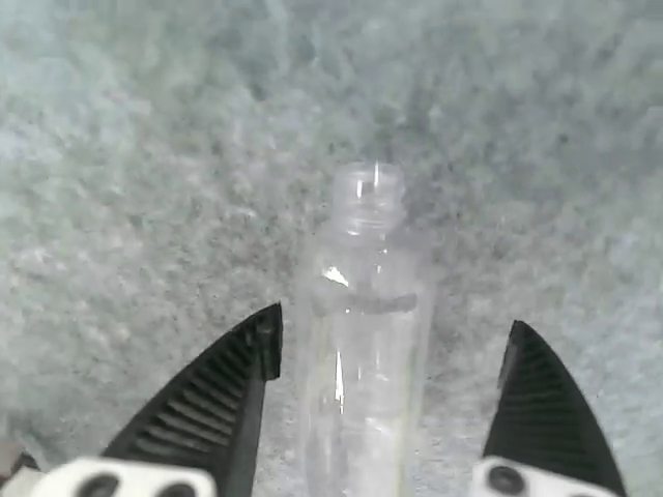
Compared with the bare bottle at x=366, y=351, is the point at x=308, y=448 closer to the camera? Nope
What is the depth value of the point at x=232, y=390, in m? 0.099 m
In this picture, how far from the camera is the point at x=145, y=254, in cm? 16.3 cm
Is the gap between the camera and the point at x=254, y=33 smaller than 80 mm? Nope
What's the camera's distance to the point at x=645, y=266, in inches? 6.3 in
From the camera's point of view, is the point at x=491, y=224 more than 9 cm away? Yep
